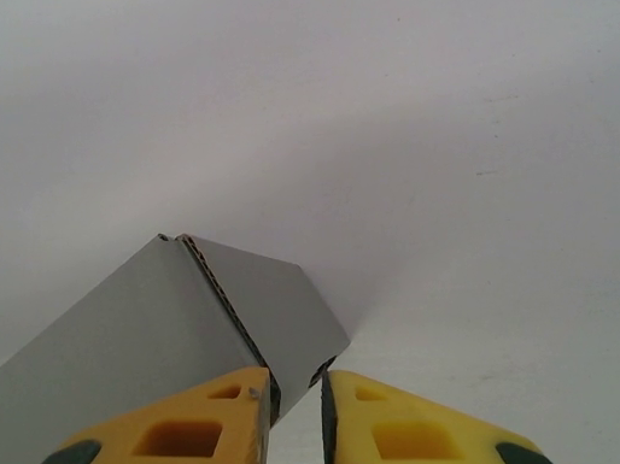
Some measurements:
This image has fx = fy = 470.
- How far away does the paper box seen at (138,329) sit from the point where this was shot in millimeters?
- The camera is 115mm from the paper box seen at (138,329).
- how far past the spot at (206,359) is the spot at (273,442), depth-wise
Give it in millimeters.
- Close to 86mm.
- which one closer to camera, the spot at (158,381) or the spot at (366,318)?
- The spot at (158,381) is closer to the camera.
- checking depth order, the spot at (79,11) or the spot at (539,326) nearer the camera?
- It looks like the spot at (539,326) is nearer.
